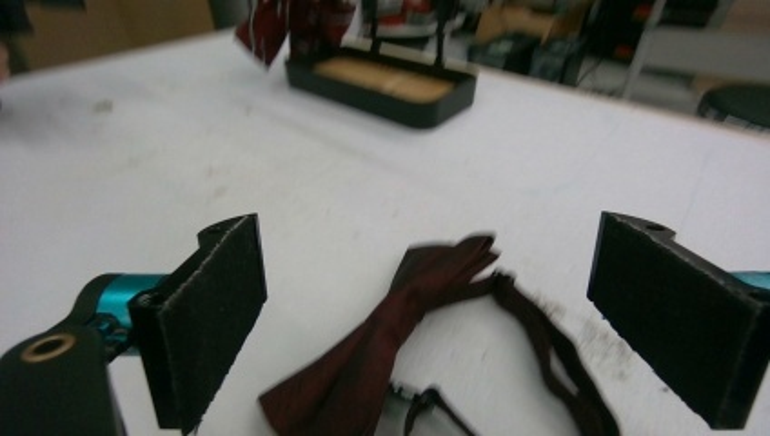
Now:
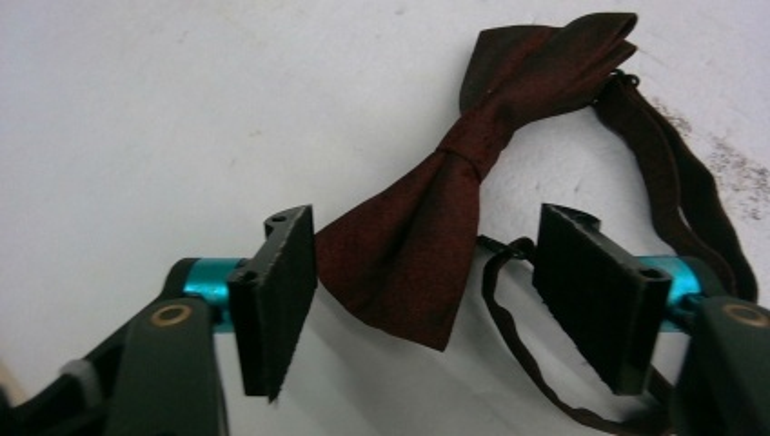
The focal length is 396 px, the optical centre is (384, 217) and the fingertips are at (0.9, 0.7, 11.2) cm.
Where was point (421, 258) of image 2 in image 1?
[346, 394]
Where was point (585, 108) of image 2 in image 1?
[485, 296]
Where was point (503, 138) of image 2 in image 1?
[416, 313]
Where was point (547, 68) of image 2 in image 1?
[440, 267]
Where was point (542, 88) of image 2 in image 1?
[437, 279]
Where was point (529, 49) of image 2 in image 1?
[433, 258]
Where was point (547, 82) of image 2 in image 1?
[441, 275]
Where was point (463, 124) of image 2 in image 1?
[387, 301]
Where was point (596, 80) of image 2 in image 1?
[476, 275]
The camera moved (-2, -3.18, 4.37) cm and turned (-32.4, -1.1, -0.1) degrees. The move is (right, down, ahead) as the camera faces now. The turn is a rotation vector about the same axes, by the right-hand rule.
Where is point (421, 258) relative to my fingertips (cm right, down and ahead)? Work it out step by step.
Match in image 1: (346, 394)
Lens distortion: small
Without the rotation = (346, 394) rotated by (32.4, 1.1, 0.1) degrees = (356, 159)
Shift in y = 159 - 258 = -99 px
Pixels from centre = 159 - 217 = -58 px
Depth = (focal length × move down - pixels from centre × move ahead) / shift = (396 × (-3.18) - (-58) × 4.37) / (-99) = (-1259.28 - (-253.46)) / (-99) = -1005.82 / (-99) = 10.2 cm
Right of the camera = (x - centre x) × depth / focal length = (421 - 384) × 10.2 / 396 = 1.0 cm
Down from the camera = (y - centre y) × depth / focal length = (258 - 217) × 10.2 / 396 = 1.1 cm
Offset = (right, down, depth) - fingertips = (1.0, 1.1, 10.2) - (0.9, 0.7, 11.2) = (0.1, 0.4, -1.0) cm
Between the fingers? yes
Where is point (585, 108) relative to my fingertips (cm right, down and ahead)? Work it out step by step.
Match in image 1: (485, 296)
Lens distortion: small
Without the rotation = (485, 296) rotated by (32.4, 1.1, 0.1) degrees = (499, 64)
Shift in x = 499 - 585 = -86 px
Pixels from centre = 499 - 384 = 115 px
Depth = (focal length × move right - pixels from centre × move ahead) / shift = (396 × (-2) - 115 × 4.37) / (-86) = (-792 - 502.55) / (-86) = -1294.55 / (-86) = 15.1 cm
Right of the camera = (x - centre x) × depth / focal length = (585 - 384) × 15.1 / 396 = 7.7 cm
Down from the camera = (y - centre y) × depth / focal length = (108 - 217) × 15.1 / 396 = -4.2 cm
Offset = (right, down, depth) - fingertips = (7.7, -4.2, 15.1) - (0.9, 0.7, 11.2) = (6.8, -4.9, 3.9) cm
Between the fingers? no
